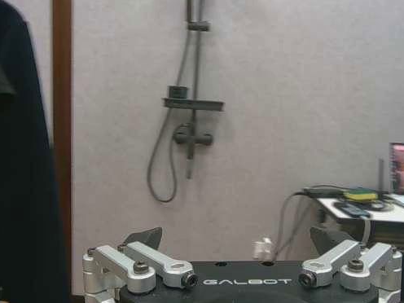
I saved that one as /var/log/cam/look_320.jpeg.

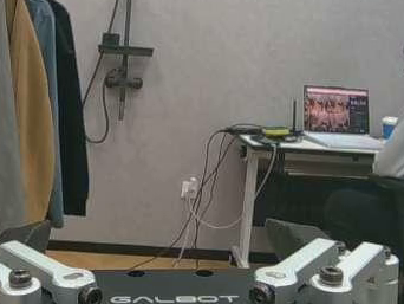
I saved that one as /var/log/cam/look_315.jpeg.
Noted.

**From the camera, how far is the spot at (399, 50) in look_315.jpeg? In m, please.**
2.55m.

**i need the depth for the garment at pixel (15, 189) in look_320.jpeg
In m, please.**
0.49m.

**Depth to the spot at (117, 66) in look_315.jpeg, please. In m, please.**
2.36m.

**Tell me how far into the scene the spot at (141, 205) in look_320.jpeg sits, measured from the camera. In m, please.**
1.65m.

